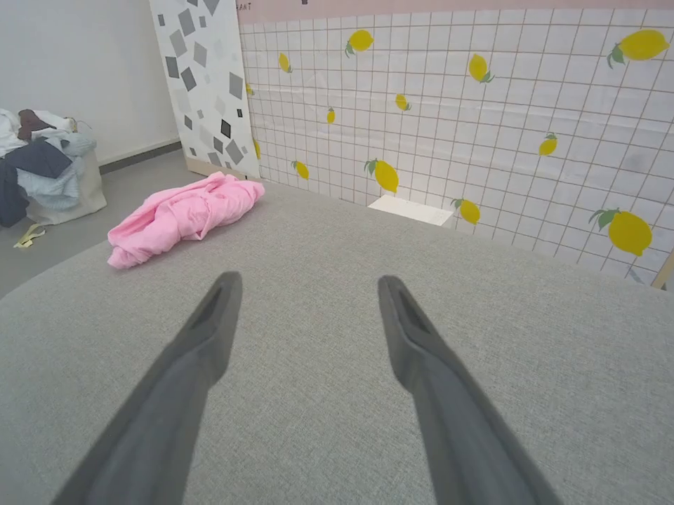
Question: What would a ruler say the garment at (183, 211) is, lengthwise (mm)? Number only.
Answer: 232

Question: What is the distance between the camera and the garment at (183, 211) (mm)? Number only.
Answer: 455

